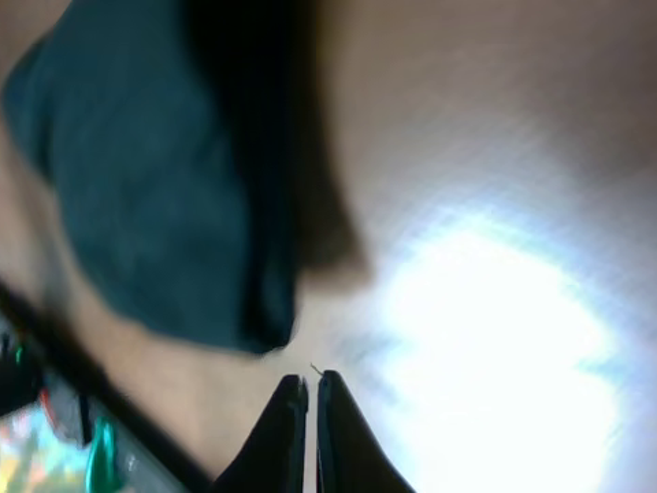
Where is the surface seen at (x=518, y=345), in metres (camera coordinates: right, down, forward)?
(0.066, 0.035, 0.157)

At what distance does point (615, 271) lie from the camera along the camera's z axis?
134 mm

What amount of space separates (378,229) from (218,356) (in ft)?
0.485

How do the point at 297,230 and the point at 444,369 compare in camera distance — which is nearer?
the point at 444,369

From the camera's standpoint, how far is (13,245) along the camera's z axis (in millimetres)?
461

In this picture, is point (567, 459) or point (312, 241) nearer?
point (567, 459)

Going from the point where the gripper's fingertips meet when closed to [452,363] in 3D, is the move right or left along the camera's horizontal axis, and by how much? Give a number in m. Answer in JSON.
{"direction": "right", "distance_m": 0.052}

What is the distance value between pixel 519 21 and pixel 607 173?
2.02 inches

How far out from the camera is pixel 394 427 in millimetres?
199

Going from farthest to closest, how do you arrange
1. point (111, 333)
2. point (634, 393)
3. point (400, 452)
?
1. point (111, 333)
2. point (400, 452)
3. point (634, 393)

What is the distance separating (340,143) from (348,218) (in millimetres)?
31

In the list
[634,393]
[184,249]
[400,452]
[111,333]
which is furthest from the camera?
[111,333]

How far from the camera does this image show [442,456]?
18.7cm

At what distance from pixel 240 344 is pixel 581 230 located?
0.126 metres

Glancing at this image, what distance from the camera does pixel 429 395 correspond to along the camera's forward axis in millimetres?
184

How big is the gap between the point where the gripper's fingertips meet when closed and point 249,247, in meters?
0.082

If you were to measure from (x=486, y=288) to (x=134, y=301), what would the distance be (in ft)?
0.510

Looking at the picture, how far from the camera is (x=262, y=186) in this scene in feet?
0.553

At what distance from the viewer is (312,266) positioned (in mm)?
206

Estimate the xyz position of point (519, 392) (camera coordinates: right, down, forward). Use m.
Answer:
(0.068, 0.052, 0.160)

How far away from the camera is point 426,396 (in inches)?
7.28

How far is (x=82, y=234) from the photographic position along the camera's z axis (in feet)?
0.698

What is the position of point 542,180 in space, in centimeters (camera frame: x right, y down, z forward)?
(6.6, -2.1, 13.9)

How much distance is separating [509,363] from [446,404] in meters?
0.034

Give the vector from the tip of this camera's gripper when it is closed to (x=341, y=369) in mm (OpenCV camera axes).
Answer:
(10, 24, 116)

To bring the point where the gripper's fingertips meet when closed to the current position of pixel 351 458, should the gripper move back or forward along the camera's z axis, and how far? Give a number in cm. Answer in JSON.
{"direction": "back", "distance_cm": 3.4}

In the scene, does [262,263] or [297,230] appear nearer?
[262,263]
